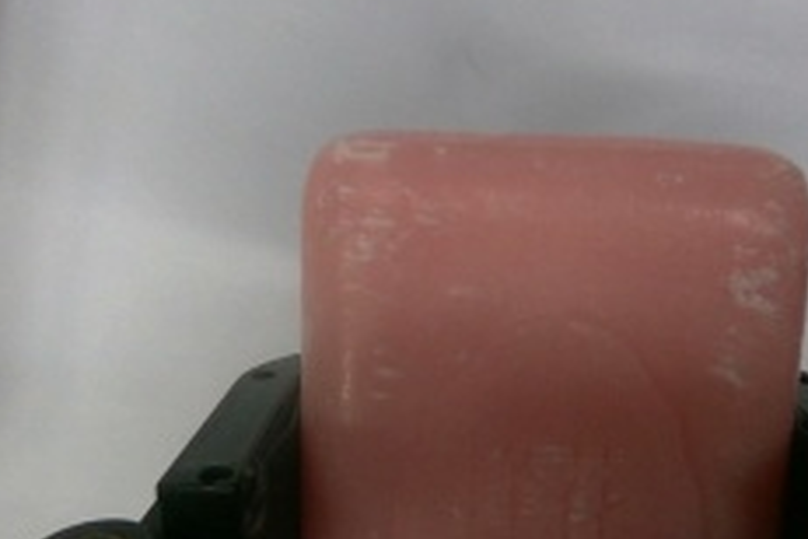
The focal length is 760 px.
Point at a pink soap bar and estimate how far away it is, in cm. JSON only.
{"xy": [557, 281], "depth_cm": 6.3}
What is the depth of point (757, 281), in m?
0.063
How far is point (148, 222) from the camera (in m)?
0.159
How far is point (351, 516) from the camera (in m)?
0.072
